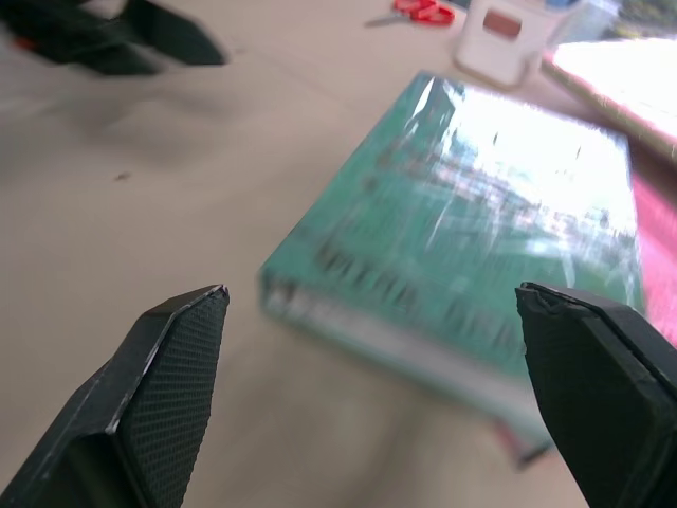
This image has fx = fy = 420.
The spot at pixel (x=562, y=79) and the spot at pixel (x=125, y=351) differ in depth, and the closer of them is the spot at pixel (x=125, y=351).
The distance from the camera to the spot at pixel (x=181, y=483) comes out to 7.2 cm.
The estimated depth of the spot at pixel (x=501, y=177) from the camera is 22.8 cm.
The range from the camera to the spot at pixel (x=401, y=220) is 19.7 cm.
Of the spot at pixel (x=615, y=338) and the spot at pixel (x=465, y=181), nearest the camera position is the spot at pixel (x=615, y=338).
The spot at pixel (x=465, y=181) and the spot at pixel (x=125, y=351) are 19.4 cm apart.
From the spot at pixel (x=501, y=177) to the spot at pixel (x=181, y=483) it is 21.3 cm.
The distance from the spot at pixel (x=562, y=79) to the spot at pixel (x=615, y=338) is 37.8 cm.
